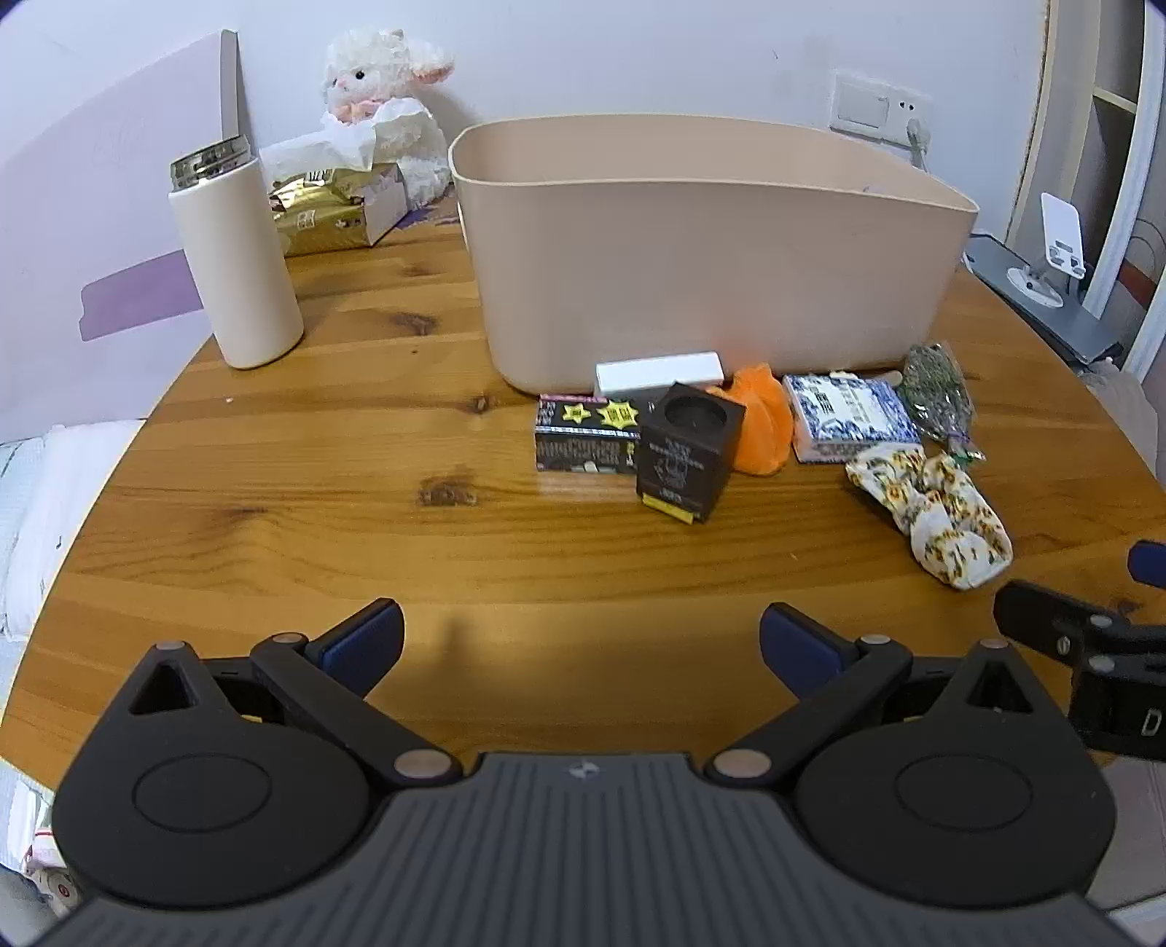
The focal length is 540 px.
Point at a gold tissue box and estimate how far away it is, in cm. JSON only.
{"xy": [337, 208], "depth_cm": 44.1}
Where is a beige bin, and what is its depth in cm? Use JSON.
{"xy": [791, 248], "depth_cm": 22.2}
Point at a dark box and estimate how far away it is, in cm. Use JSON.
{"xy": [690, 435], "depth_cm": 19.9}
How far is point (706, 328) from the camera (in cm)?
25.3
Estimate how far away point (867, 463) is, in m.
0.225
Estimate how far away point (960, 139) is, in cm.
56.5
